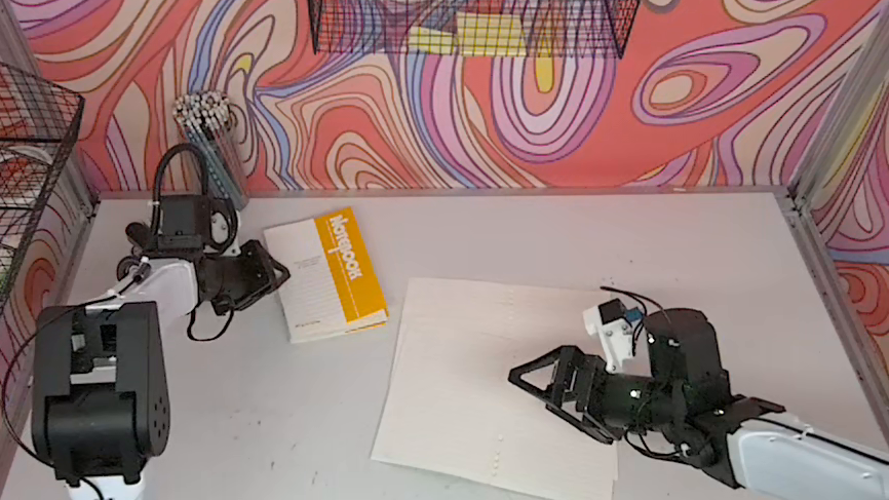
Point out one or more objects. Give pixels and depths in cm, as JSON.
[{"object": "mesh pencil cup", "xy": [207, 116], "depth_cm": 106.7}, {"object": "yellow sticky notes", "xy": [469, 35], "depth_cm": 83.7}]
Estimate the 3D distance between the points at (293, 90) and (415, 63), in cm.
18.5
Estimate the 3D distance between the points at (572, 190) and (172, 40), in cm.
66.1
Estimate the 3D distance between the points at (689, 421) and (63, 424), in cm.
53.7
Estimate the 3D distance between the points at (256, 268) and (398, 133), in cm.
35.7
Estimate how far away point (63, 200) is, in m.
1.207
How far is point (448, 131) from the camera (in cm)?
118.4
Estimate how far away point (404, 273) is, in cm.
111.2
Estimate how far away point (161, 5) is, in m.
1.008
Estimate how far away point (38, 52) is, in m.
1.045
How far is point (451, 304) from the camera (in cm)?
107.4
